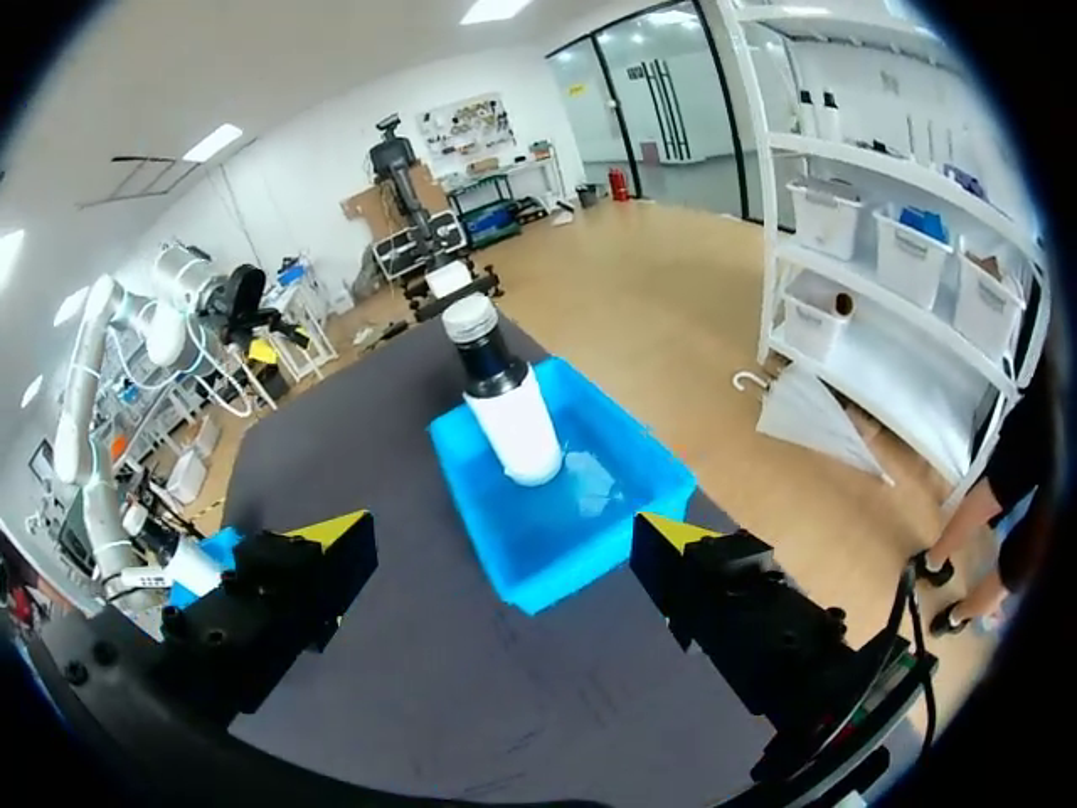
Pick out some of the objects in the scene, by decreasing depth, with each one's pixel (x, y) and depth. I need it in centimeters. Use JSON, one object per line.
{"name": "red fire extinguisher", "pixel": [618, 180], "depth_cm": 359.8}
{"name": "white pegboard", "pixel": [470, 130], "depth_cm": 346.5}
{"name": "cardboard box", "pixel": [376, 204], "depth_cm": 334.2}
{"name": "white umbrella", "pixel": [798, 408], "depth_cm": 98.8}
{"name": "white storage bin", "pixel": [813, 324], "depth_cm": 94.5}
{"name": "blue plastic tray", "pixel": [537, 547], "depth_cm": 31.6}
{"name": "black and white bottle", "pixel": [502, 391], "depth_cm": 29.8}

